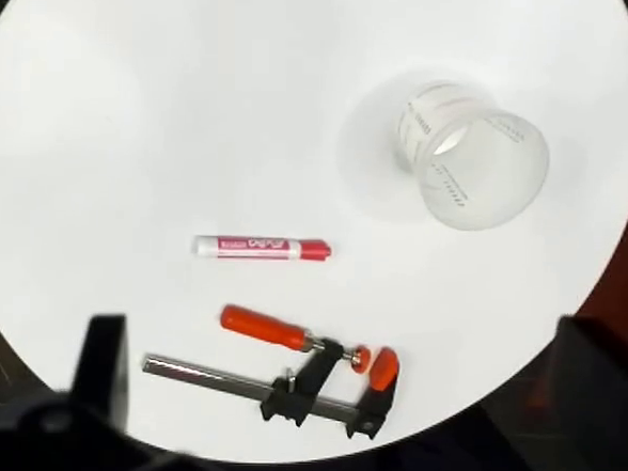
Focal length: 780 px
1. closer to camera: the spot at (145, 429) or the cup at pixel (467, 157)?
the cup at pixel (467, 157)
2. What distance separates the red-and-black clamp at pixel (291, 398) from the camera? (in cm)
approximately 78.6 centimetres
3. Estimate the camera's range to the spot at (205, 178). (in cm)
approximately 66.9 centimetres
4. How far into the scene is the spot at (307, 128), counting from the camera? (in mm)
approximately 665 millimetres
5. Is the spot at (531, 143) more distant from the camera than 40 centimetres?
yes
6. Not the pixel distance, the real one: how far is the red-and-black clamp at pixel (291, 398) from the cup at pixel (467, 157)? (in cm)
approximately 30.5 centimetres
